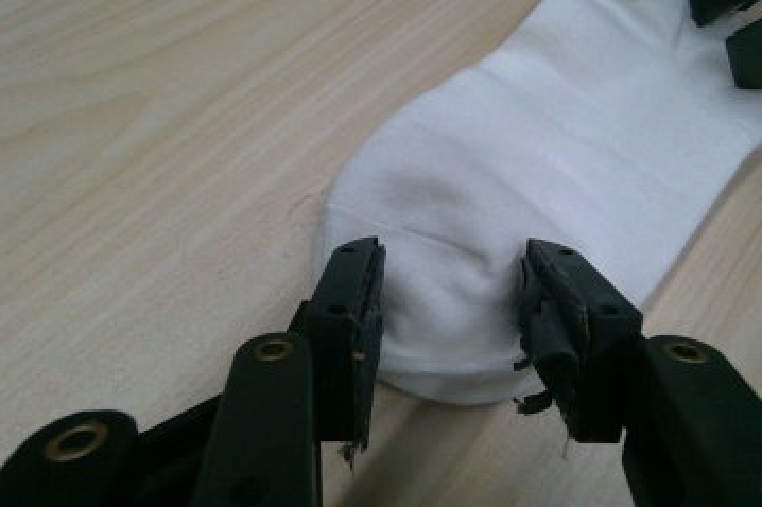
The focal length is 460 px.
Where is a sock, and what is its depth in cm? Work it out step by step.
Position in the image: (578, 143)
Edge pixels: (481, 62), (655, 285)
Apparent size = √((655 - 481)² + (285 - 62)²) = 283 px
Actual size ≈ 8.2 cm
Depth = focal length · actual size / apparent size = 460 · 8.2 / 283 = 13.3 cm
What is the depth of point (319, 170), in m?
0.131
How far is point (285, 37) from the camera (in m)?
0.152
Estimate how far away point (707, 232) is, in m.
0.132
